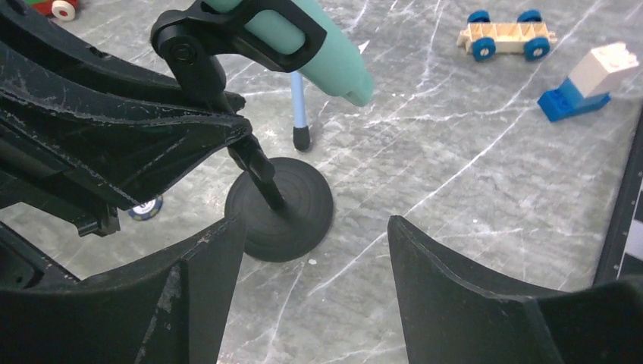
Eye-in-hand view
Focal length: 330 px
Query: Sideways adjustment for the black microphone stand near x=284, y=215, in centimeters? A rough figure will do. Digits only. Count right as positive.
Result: -4
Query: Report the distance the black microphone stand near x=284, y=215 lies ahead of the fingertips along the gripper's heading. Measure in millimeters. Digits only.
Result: 106
